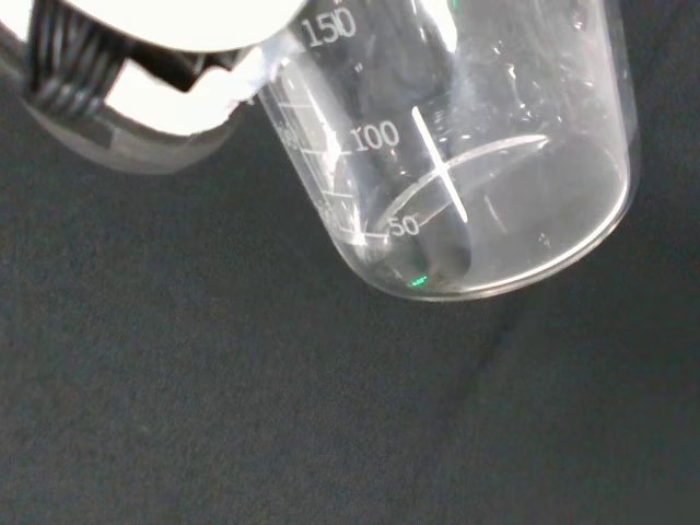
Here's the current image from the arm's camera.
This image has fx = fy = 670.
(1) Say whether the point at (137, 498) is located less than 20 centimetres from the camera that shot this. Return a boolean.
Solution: False
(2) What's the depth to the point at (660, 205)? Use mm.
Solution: 314 millimetres.
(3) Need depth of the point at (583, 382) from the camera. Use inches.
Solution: 12.7 inches.
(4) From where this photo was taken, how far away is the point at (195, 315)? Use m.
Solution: 0.264 metres.
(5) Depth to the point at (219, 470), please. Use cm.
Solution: 27.9 centimetres.
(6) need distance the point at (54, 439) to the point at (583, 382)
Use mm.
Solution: 234 millimetres.
